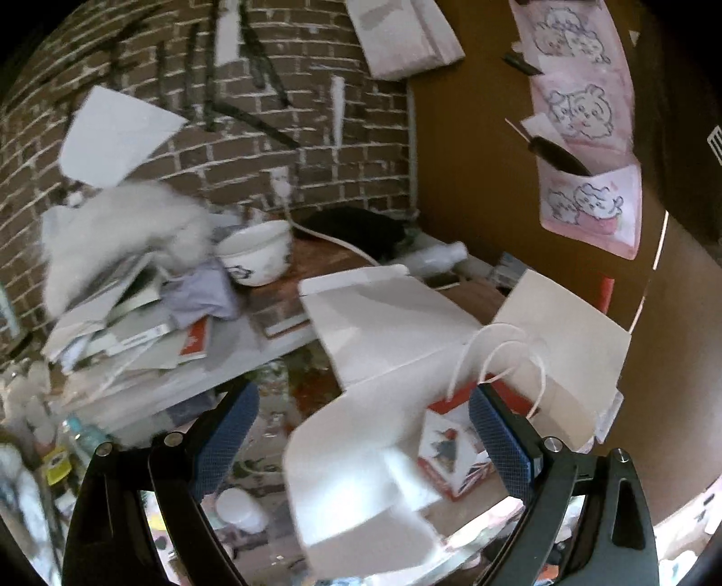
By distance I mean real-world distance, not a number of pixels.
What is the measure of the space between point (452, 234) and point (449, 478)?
539 millimetres

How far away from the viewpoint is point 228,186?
0.512 meters

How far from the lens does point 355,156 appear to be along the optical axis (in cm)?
62.0

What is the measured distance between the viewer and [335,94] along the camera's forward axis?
51.6cm

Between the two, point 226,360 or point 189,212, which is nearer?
point 226,360

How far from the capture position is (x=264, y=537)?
0.206 metres

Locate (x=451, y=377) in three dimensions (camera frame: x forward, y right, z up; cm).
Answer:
(25.3, 8.8, -6.8)

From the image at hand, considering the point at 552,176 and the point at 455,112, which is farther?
the point at 455,112

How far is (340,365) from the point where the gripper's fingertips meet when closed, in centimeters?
10.4

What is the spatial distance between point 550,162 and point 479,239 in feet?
0.919

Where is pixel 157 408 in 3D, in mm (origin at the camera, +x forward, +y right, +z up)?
(272, -263, -131)

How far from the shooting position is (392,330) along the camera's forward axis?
252mm

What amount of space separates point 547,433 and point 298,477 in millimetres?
217

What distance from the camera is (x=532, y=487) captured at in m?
0.053

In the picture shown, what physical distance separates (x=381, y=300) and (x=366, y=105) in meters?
0.568

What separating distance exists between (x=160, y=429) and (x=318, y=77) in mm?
745

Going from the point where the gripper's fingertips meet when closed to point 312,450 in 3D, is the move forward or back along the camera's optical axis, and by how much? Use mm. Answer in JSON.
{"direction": "forward", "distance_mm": 51}

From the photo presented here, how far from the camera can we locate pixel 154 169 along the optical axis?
406 millimetres

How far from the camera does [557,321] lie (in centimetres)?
19.8

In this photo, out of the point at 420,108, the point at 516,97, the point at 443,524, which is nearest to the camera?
the point at 443,524

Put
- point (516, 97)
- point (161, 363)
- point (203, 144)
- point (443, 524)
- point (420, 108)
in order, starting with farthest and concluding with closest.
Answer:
1. point (420, 108)
2. point (203, 144)
3. point (516, 97)
4. point (161, 363)
5. point (443, 524)

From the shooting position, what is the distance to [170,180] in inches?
17.25

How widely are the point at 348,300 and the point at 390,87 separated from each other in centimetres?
63.7

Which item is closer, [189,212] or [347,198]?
[189,212]

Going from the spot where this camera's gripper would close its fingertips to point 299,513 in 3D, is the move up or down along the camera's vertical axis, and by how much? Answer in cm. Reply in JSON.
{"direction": "down", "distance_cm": 10.0}

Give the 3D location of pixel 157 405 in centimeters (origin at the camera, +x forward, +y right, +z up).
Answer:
(27.1, -26.1, -12.6)

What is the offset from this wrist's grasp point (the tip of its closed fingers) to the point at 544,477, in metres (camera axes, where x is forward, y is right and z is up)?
(-0.079, 0.050, -0.011)
